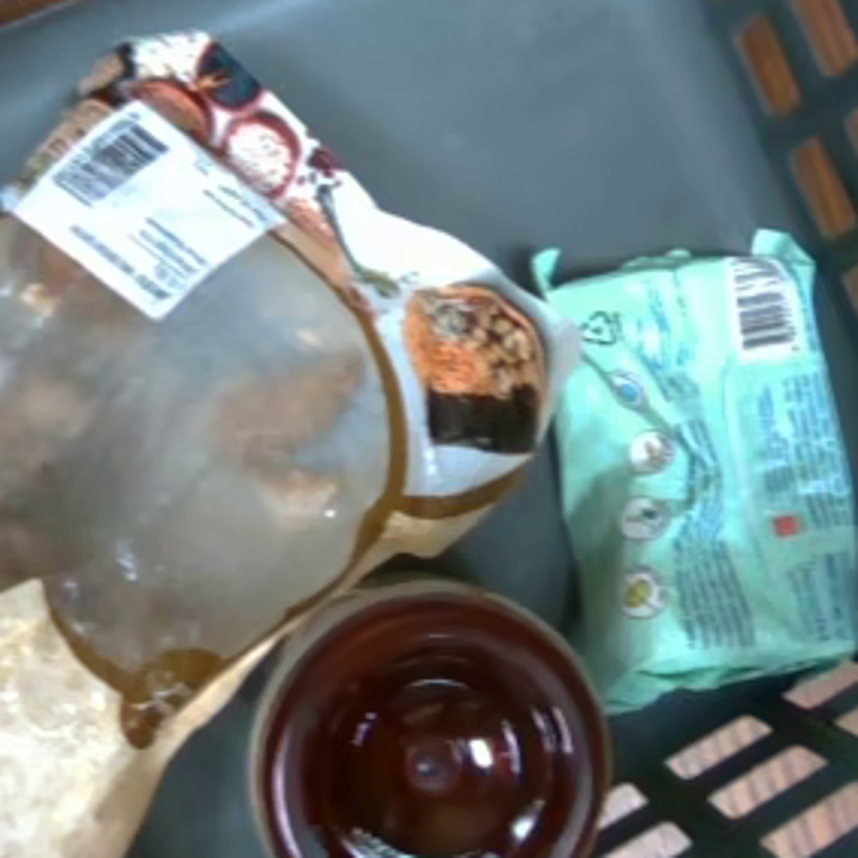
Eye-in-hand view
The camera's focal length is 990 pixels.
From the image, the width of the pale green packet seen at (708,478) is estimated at 72 mm.
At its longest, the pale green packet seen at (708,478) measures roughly 108 mm.
